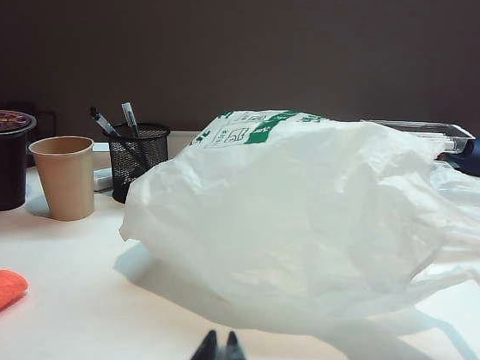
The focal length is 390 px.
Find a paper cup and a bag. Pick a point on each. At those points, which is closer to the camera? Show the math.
Paper cup: at (64, 176), depth ≈ 47.2 cm
Bag: at (320, 216), depth ≈ 31.4 cm
Comparison: 31.4 < 47.2
Closer to the camera: bag
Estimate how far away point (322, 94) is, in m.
0.764
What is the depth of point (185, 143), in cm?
72.8
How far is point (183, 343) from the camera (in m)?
0.323
